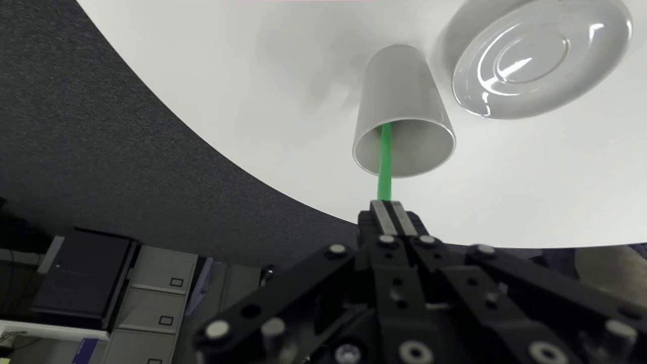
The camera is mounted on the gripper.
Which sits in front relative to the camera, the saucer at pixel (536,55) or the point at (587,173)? Comparing how far the saucer at pixel (536,55) and the point at (587,173) are from the camera, the nearer is the saucer at pixel (536,55).
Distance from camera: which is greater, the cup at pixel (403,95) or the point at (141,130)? Measured from the camera, the farther of the cup at pixel (403,95) and the point at (141,130) is the point at (141,130).
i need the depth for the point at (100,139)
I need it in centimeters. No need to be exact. The range from the camera to the point at (100,139) is 170 cm.
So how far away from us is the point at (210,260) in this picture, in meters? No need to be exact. The distance between the lens and the point at (210,260) is 3.13 m.
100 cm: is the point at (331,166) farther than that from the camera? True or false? false
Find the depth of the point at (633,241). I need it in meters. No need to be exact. From the viewpoint of this photo, the point at (633,241) is 0.67 m away.
